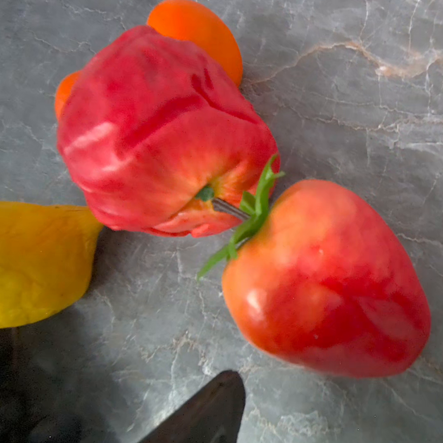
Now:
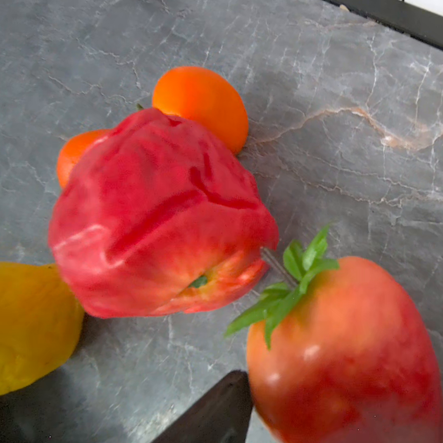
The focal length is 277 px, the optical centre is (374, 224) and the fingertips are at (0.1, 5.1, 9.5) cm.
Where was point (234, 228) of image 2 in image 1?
[238, 136]
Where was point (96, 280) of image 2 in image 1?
[108, 176]
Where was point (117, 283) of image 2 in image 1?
[129, 183]
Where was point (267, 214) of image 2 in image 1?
[267, 130]
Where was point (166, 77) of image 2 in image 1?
[158, 10]
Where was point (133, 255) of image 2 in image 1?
[143, 150]
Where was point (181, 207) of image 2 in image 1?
[185, 110]
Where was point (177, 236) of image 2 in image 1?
[184, 135]
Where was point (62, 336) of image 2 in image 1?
[75, 272]
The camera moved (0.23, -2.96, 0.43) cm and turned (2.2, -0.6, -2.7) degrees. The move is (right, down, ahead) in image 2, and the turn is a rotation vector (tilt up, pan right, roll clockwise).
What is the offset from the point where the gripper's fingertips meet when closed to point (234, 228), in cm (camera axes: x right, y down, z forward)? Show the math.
Match in image 1: (238, 136)
Lens distortion: small
Corrected for the turn = (238, 136) rotated by (-2.2, 0.6, 2.7) degrees = (247, 142)
Disparity in y = 142 − 228 = -86 px
Pixels from centre = 142 − 224 = -82 px
Depth = (focal length × move down − pixels from centre × move ahead) ÷ disparity = (277 × (-2.96) − (-82) × 0.43) ÷ (-86) = (-819.92 − (-35.26)) ÷ (-86) = -784.66 ÷ (-86) = 9.1 cm
Right of the camera = (x − centre x) × depth ÷ focal length = (234 − 374) × 9.1 ÷ 277 = -4.6 cm
Down from the camera = (y − centre y) × depth ÷ focal length = (228 − 224) × 9.1 ÷ 277 = 0.1 cm
Offset = (right, down, depth) − fingertips = (-4.6, 0.1, 9.1) − (0.1, 5.1, 9.5) = (-4.7, -5.0, -0.4) cm
Between the fingers? no
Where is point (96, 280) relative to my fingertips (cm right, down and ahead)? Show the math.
Match in image 1: (108, 176)
Lens distortion: small
Corrected for the turn = (108, 176) rotated by (-2.2, 0.6, 2.7) degrees = (118, 175)
Disparity in y = 175 − 280 = -105 px
Pixels from centre = 175 − 224 = -49 px
Depth = (focal length × move down − pixels from centre × move ahead) ÷ disparity = (277 × (-2.96) − (-49) × 0.43) ÷ (-105) = (-819.92 − (-21.07)) ÷ (-105) = -798.85 ÷ (-105) = 7.6 cm
Right of the camera ≈ -7.7 cm
Down from the camera ≈ 1.4 cm
Offset = (right, down, depth) − fingertips = (-7.7, 1.4, 7.6) − (0.1, 5.1, 9.5) = (-7.8, -3.7, -1.9) cm
Between the fingers? no
